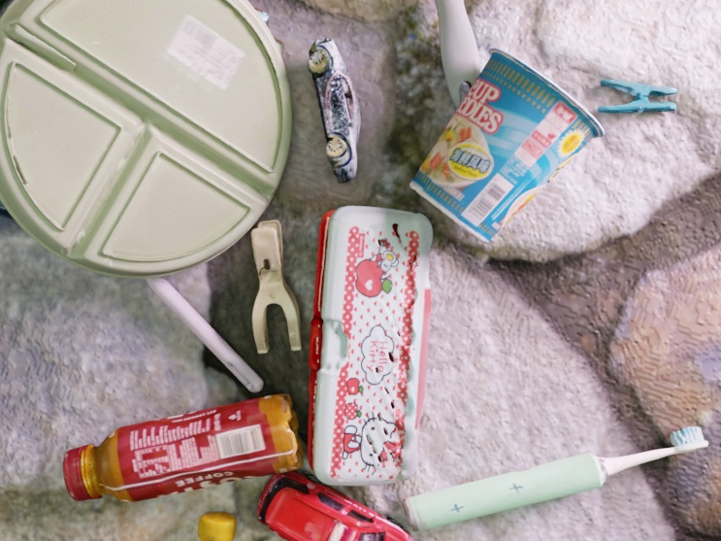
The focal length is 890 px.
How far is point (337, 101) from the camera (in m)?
0.64
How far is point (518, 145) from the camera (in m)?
0.58
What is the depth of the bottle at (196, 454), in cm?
66.3
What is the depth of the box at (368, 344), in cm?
64.4
